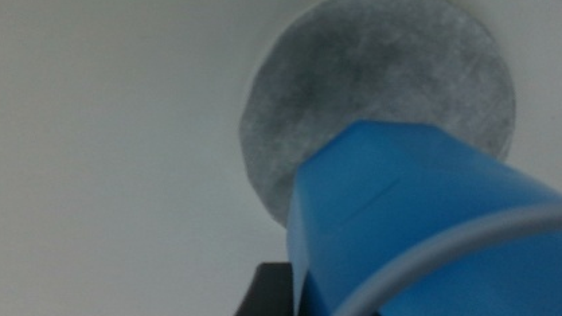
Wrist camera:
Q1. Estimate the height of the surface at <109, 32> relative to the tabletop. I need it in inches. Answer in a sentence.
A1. It's 0.0 in up.

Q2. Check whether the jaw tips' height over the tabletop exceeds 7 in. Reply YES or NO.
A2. NO

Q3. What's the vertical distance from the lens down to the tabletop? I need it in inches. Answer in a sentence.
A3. The camera is at 7.3 in.

